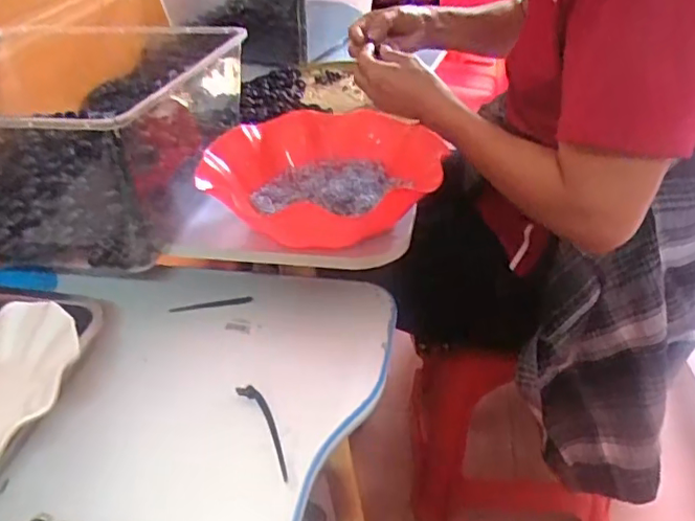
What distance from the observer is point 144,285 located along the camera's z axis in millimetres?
635

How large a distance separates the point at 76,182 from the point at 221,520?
36.9cm

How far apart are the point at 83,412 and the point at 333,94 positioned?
1.925 feet

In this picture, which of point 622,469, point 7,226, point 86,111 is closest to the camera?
point 7,226

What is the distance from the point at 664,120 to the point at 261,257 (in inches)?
15.37

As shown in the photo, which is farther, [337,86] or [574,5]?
[337,86]

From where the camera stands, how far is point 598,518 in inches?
41.86

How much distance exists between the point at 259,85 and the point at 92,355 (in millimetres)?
480

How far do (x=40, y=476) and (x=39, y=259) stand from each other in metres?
0.202

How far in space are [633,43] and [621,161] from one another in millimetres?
107

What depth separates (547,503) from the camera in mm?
1033

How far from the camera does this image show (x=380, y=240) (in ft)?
1.790

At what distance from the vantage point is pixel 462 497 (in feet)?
3.361

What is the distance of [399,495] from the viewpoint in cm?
113.5

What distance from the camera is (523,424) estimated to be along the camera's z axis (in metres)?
1.237

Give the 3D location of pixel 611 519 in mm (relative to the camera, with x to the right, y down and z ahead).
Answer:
(466, 457, 1077)

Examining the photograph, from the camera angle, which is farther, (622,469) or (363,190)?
(622,469)

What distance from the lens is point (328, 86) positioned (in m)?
0.915

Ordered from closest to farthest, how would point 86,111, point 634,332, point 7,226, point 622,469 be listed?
1. point 7,226
2. point 634,332
3. point 622,469
4. point 86,111

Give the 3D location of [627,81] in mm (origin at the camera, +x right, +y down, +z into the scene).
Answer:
(257, -165, 561)

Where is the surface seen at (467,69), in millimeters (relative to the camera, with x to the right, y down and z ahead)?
(507, -809, 2588)

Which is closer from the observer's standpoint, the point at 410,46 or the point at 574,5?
the point at 574,5

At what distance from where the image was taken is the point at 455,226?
32.94 inches
